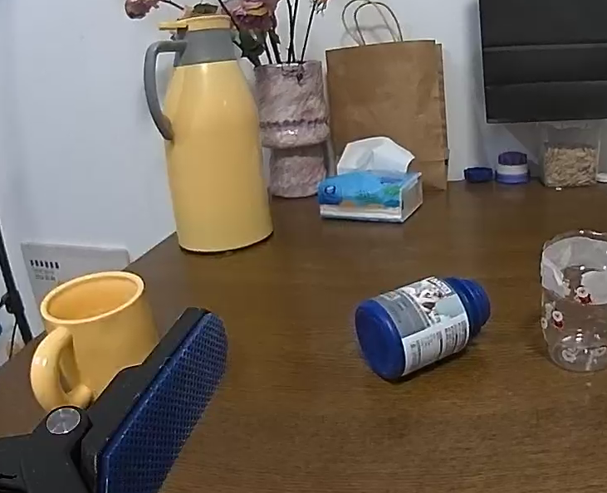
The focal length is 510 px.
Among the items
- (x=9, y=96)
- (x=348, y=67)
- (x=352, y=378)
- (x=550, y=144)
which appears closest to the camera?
(x=352, y=378)

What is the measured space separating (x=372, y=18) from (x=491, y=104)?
0.281 meters

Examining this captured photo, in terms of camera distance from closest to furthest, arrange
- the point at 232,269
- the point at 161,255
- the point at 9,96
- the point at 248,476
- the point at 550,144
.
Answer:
the point at 248,476 → the point at 232,269 → the point at 161,255 → the point at 550,144 → the point at 9,96

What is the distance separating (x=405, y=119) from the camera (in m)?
0.844

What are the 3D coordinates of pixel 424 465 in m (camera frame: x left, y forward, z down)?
(-0.065, 0.285, 0.134)

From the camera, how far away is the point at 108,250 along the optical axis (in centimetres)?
121.4

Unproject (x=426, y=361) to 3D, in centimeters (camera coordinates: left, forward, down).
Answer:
(-8.6, 36.1, 8.5)

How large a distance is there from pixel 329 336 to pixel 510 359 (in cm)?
15.8

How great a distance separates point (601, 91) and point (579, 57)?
0.066 metres

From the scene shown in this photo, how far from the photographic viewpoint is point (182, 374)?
4.01 inches

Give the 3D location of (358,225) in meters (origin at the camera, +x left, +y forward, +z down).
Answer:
(-0.078, 0.728, -0.030)

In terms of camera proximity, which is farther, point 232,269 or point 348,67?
point 348,67

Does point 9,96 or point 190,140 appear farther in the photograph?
point 9,96

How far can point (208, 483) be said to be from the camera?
0.295 meters

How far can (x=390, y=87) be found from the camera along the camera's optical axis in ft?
2.753

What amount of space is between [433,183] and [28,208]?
42.50 inches

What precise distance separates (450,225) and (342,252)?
166 mm

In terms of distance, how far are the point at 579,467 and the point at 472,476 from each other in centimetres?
6.3

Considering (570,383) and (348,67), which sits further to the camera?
(348,67)

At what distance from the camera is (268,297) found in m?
0.539

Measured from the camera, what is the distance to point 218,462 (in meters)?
0.313

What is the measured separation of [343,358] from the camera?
0.415m

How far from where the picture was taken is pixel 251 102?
0.672 metres
